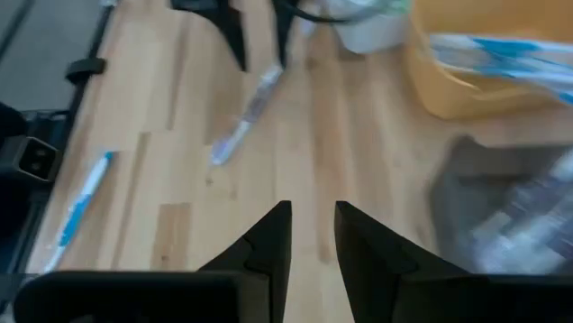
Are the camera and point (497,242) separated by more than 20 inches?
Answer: Nope.
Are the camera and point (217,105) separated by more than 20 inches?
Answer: Nope.
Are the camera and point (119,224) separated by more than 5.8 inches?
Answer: Yep.
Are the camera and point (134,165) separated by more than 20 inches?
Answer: Nope.
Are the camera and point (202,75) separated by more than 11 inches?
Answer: Yep.
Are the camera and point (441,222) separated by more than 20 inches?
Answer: Nope.
